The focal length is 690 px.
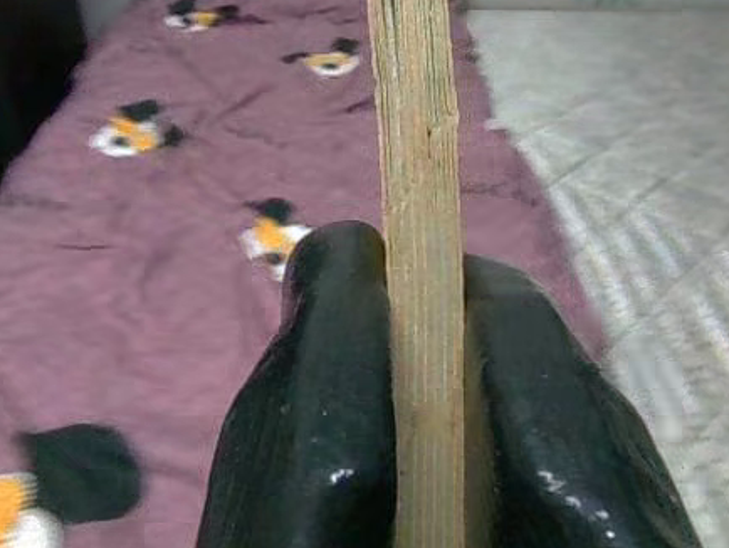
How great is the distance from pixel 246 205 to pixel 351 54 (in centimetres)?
40.9

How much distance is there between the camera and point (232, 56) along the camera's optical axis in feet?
3.416

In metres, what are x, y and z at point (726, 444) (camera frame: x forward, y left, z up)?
(0.525, -0.272, -0.128)

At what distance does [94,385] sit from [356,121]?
1.616 ft

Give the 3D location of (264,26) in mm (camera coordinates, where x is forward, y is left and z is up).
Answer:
(1133, 169, 419)

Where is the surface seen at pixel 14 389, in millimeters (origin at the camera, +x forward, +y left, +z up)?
(551, 278, -91)

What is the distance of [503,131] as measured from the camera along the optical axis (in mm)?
850

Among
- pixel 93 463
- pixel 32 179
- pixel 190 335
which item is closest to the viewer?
pixel 93 463

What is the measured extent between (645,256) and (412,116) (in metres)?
0.687

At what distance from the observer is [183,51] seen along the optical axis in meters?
1.055

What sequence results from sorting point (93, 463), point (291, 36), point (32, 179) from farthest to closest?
1. point (291, 36)
2. point (32, 179)
3. point (93, 463)

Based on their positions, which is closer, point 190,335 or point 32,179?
point 190,335

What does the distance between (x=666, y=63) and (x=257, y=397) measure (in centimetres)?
122.7

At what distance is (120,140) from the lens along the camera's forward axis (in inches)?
33.94

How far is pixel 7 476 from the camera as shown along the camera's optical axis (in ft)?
1.604

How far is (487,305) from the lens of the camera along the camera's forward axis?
7.6 centimetres

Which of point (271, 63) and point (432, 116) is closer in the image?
point (432, 116)

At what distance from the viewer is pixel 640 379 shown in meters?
0.576

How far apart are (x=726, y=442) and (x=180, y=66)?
0.855 metres

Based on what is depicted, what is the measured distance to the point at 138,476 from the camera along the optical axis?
0.487 meters

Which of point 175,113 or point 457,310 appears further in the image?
point 175,113

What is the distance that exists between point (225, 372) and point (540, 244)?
333 millimetres

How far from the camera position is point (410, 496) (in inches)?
2.87
